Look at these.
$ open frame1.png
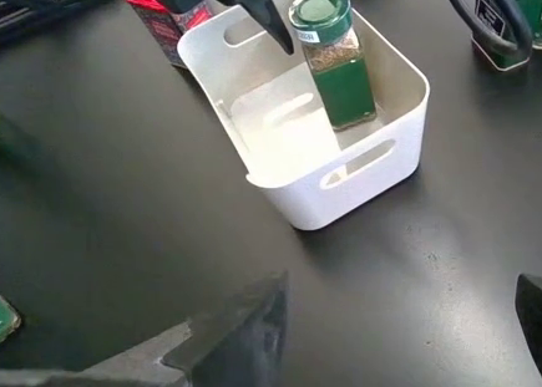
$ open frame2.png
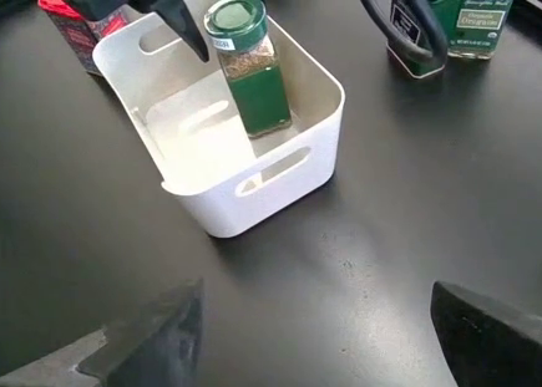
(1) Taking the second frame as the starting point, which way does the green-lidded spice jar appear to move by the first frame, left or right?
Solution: right
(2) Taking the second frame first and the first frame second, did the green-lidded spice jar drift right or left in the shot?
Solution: right
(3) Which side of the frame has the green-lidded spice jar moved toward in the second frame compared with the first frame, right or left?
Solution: left
